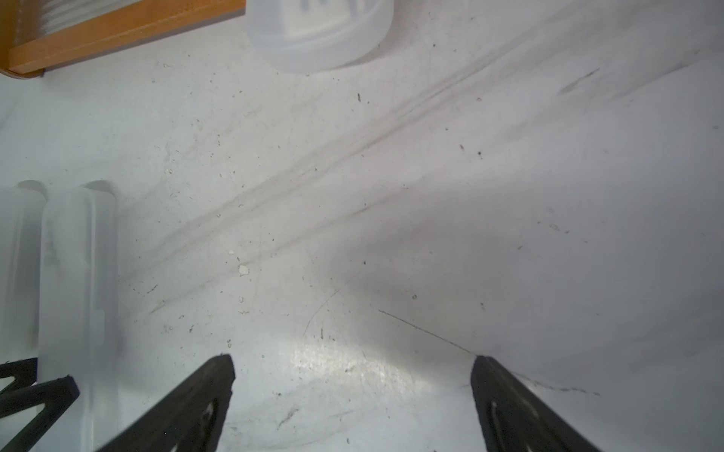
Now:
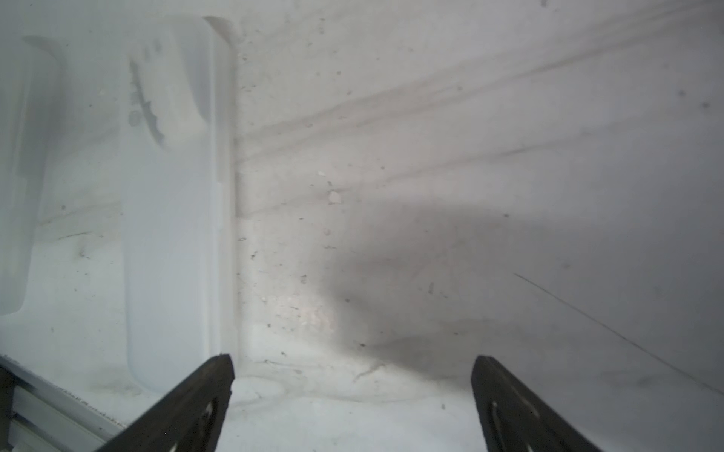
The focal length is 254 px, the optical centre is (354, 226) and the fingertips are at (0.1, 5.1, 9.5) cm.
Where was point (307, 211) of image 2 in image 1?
[225, 284]
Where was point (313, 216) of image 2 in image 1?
[229, 288]
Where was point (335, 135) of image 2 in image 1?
[237, 219]
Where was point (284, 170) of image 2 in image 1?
[205, 254]
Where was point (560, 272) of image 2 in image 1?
[410, 303]
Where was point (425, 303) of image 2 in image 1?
[320, 348]
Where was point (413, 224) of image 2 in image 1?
[300, 281]
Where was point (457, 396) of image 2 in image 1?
[358, 428]
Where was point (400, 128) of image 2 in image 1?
[280, 207]
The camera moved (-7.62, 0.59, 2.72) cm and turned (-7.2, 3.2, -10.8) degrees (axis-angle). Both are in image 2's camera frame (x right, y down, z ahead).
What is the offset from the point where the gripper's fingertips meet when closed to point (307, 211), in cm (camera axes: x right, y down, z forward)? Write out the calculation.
Match in image 1: (225, 284)
Lens distortion: small
Without the rotation = (225, 284) rotated by (7.2, -3.2, 10.8) degrees = (203, 226)
Parallax in x = 203 − 307 = -104 px
Pixels from centre = 203 − 354 = -151 px
Depth = (focal length × move right − pixels from centre × move ahead) / parallax = (254 × (-7.62) − (-151) × 2.72) / (-104) = (-1935.48 − (-410.72)) / (-104) = -1524.76 / (-104) = 14.7 cm
Right of the camera = (x − centre x) × depth / focal length = (307 − 354) × 14.7 / 254 = -2.7 cm
Down from the camera = (y − centre y) × depth / focal length = (211 − 226) × 14.7 / 254 = -0.9 cm
From the fingertips = (right, down, depth) − fingertips = (-2.7, -0.9, 14.7) − (0.1, 5.1, 9.5) = (-2.8, -6.0, 5.2) cm
Would the fingertips close on that exact spot? no
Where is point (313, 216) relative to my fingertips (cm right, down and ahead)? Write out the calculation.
Match in image 1: (229, 288)
Lens distortion: small
Without the rotation = (229, 288) rotated by (7.2, -3.2, 10.8) degrees = (207, 231)
Parallax in x = 207 − 313 = -106 px
Pixels from centre = 207 − 354 = -147 px
Depth = (focal length × move right − pixels from centre × move ahead) / parallax = (254 × (-7.62) − (-147) × 2.72) / (-106) = (-1935.48 − (-399.84)) / (-106) = -1535.64 / (-106) = 14.5 cm
Right of the camera = (x − centre x) × depth / focal length = (313 − 354) × 14.5 / 254 = -2.3 cm
Down from the camera = (y − centre y) × depth / focal length = (216 − 226) × 14.5 / 254 = -0.6 cm
From the fingertips = (right, down, depth) − fingertips = (-2.3, -0.6, 14.5) − (0.1, 5.1, 9.5) = (-2.4, -5.7, 5.0) cm
Would the fingertips close on that exact spot? no
